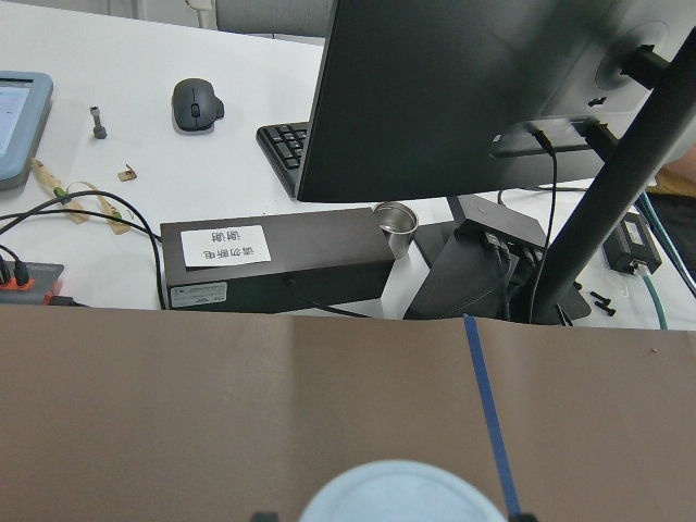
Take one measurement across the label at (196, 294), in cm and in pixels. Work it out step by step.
Actual size: about 5.1 cm
Endpoints: (170, 298), (226, 291)
Apparent size = sqrt((226 - 170)^2 + (298 - 291)^2) = 56 px
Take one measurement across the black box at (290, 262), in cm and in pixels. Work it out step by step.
Actual size: about 22.3 cm
Endpoints: (165, 272), (392, 254)
Apparent size = sqrt((392 - 165)^2 + (272 - 254)^2) = 228 px
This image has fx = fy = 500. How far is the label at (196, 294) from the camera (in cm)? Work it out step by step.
Distance = focal length * actual size / apparent size = 500 * 5.1 / 56 = 45.5 cm
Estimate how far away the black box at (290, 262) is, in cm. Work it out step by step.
Distance = focal length * actual size / apparent size = 500 * 22.3 / 228 = 48.9 cm
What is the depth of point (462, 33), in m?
0.35
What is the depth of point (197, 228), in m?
0.50
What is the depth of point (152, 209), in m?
0.60
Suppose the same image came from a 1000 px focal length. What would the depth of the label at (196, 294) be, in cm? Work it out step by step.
Distance = focal length * actual size / apparent size = 1000 * 5.1 / 56 = 91.1 cm
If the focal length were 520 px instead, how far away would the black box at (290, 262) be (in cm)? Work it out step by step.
Distance = focal length * actual size / apparent size = 520 * 22.3 / 228 = 50.9 cm
